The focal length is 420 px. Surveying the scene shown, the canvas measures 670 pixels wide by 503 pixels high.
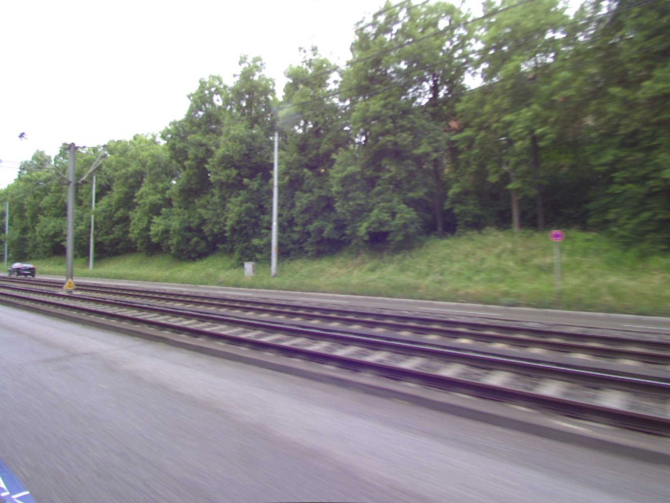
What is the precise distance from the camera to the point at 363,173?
86.3 ft

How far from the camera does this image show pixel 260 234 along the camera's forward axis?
3241cm

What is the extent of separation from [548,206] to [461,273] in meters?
13.8

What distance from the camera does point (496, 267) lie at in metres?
19.8

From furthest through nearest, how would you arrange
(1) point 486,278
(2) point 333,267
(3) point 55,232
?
(3) point 55,232 → (2) point 333,267 → (1) point 486,278

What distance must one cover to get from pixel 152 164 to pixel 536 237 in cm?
3749

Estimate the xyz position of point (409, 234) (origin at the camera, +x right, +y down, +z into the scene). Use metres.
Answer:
(4.39, -0.98, 24.96)

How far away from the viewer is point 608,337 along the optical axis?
8.34 meters

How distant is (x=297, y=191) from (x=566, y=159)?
2173 centimetres

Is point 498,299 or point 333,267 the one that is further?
point 333,267

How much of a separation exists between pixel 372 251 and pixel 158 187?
2826 cm

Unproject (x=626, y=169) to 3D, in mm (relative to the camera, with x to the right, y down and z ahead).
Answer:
(12553, -3411, 18534)

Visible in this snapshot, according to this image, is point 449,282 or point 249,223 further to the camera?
point 249,223

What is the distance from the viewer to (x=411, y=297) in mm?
20187

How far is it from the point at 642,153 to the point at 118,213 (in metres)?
46.7

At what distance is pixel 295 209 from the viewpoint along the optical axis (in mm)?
29815

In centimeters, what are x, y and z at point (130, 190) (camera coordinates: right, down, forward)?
(-2378, -685, 4752)

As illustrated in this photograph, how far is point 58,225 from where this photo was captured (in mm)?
56706

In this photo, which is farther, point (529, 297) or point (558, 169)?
point (558, 169)

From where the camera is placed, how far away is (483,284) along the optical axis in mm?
19235

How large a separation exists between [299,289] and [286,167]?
1089 cm

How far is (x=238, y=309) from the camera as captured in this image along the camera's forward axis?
13073 millimetres

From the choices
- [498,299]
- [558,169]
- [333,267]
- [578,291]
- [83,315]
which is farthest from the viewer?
[558,169]
